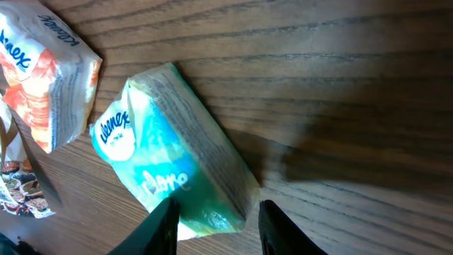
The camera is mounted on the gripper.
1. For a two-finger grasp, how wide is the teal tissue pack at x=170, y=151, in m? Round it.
~0.05m
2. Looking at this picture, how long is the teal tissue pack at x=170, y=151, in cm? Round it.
~7cm
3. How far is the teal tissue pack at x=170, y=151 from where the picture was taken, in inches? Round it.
~3in
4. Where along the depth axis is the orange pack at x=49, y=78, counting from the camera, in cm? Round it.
~11cm
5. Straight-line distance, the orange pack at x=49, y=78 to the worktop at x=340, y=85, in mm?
~127mm
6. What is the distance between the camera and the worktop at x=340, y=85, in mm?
~77mm
